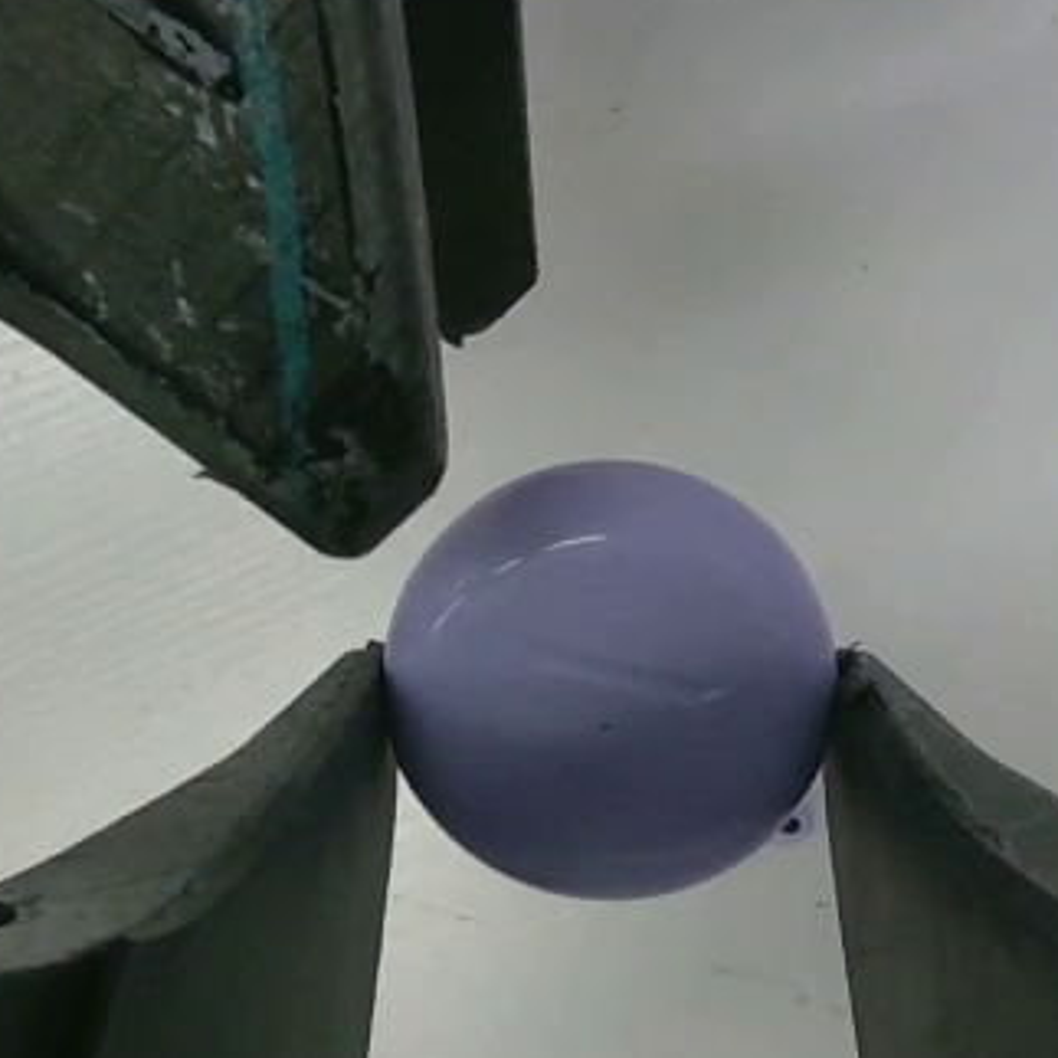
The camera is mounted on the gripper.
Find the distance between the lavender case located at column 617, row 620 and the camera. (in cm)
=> about 12.7 cm
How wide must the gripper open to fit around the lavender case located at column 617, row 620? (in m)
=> about 0.046 m
